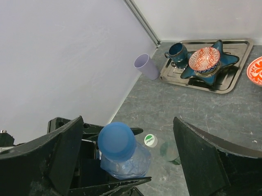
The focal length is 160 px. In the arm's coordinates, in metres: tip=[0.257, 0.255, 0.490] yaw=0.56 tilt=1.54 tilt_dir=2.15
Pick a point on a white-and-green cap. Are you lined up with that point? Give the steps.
White-and-green cap: at (150, 140)
Spot straight below the gripper: (227, 188)
Offset right in the picture ≈ -0.108 m
Offset up in the picture ≈ 0.095 m
Picture right, in the arm's axes = (cos(yaw), sin(yaw)) = (cos(0.56), sin(0.56)) = (0.847, 0.531)
Picture up, in the arm's axes = (-sin(yaw), cos(yaw)) = (-0.531, 0.847)
Move = offset right · picture right + offset up · picture up = -0.108 · (0.847, 0.531) + 0.095 · (-0.531, 0.847) = (-0.142, 0.023) m
New position = tip + move = (0.257, 0.255) + (-0.142, 0.023) = (0.115, 0.278) m
Distance to move = √((-0.142)² + 0.023²) = 0.144 m
Lined up (within 0.02 m)? 0.144 ≥ 0.02, so no
